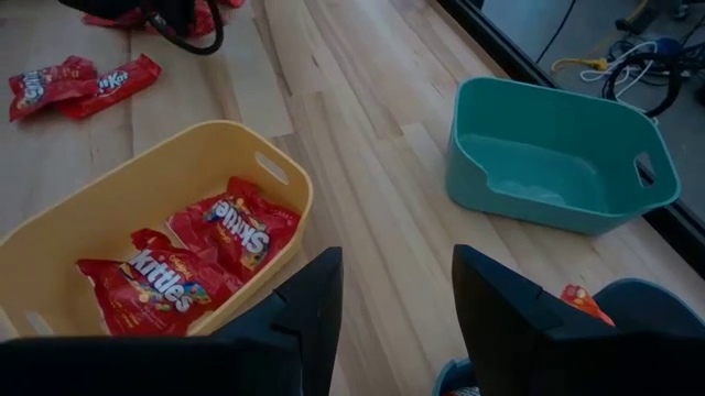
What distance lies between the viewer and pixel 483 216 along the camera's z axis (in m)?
0.284

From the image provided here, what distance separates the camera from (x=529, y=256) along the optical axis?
265 millimetres

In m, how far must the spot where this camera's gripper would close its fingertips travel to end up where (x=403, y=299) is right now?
0.140

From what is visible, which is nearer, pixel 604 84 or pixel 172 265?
pixel 172 265

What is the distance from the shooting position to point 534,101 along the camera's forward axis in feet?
0.986

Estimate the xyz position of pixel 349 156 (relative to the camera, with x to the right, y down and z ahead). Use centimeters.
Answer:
(-0.5, -3.8, 31.2)

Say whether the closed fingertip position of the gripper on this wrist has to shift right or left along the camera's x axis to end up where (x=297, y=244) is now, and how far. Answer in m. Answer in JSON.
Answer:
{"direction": "left", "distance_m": 0.049}

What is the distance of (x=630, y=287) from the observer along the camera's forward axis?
197mm

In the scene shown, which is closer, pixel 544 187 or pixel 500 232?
pixel 500 232

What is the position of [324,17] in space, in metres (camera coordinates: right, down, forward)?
(-0.039, -0.229, 0.446)

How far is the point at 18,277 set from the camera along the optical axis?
7.26 inches

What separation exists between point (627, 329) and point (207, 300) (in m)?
0.245

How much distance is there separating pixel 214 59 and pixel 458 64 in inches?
10.56

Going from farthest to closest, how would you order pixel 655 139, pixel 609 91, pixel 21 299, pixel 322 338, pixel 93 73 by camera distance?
1. pixel 609 91
2. pixel 93 73
3. pixel 655 139
4. pixel 21 299
5. pixel 322 338

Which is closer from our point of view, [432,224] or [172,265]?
[172,265]

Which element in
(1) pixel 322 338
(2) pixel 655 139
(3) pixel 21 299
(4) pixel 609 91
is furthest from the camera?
(4) pixel 609 91

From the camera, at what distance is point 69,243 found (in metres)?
0.209

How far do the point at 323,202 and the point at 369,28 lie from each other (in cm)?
26.8

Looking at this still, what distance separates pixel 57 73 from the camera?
0.322 metres

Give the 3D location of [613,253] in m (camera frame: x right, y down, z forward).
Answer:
(0.197, 0.040, 0.272)

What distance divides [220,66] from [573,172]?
1.171 ft

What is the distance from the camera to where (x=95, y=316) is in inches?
8.59

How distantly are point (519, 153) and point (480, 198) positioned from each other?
0.091 metres

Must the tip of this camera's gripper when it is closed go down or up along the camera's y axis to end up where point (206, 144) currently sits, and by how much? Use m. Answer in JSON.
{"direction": "up", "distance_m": 0.057}

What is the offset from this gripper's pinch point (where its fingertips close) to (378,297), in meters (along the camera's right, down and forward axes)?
(0.004, 0.046, 0.130)

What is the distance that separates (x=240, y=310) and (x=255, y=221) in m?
0.058

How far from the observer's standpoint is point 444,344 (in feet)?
0.735
